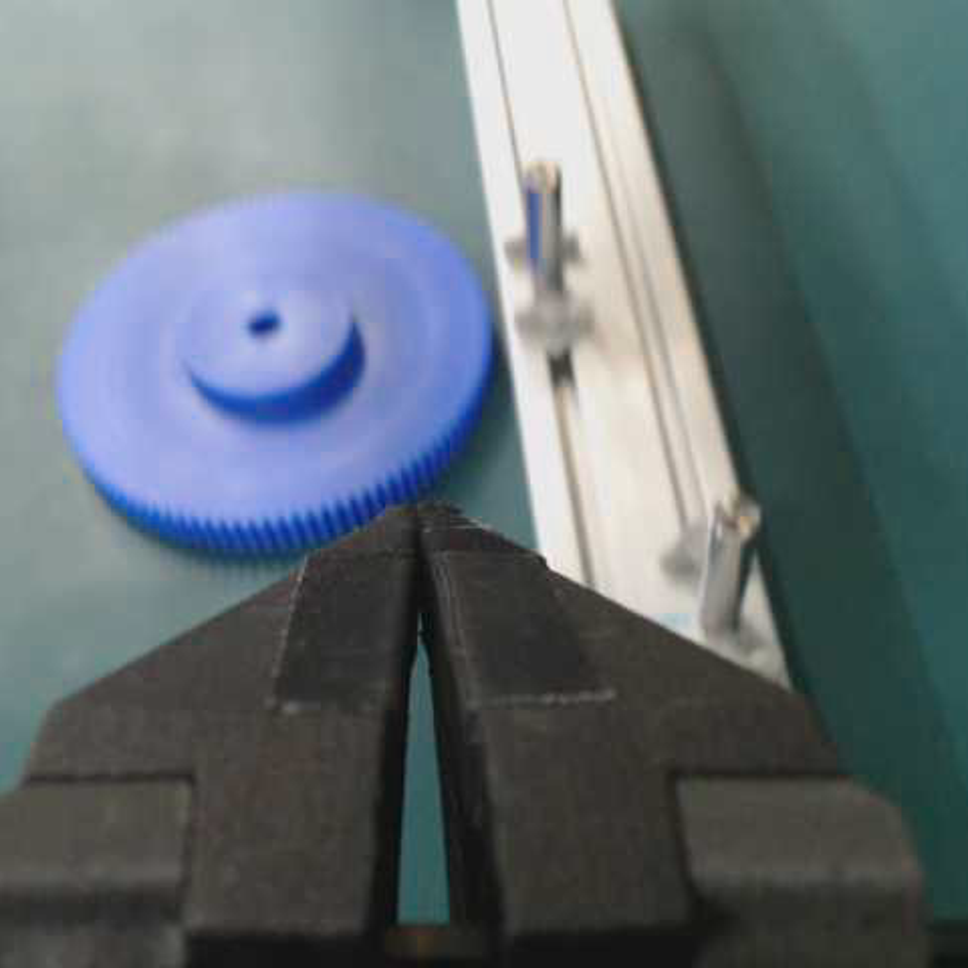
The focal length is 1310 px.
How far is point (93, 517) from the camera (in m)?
0.437
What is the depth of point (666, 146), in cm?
50.0
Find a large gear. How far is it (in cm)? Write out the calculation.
Location: (277, 372)
Opposite edges: (83, 465), (473, 271)
Size in pixels = √((473 - 83)² + (465 - 271)²) = 436 px
Physical size ≈ 14.6 cm
Distance from the camera = focal length × physical size / size in pixels = 1310 × 14.6 / 436 = 43.9 cm
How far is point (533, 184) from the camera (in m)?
0.403
